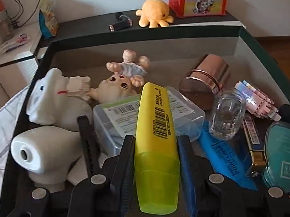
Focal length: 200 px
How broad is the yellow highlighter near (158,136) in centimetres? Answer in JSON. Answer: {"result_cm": 2.4}
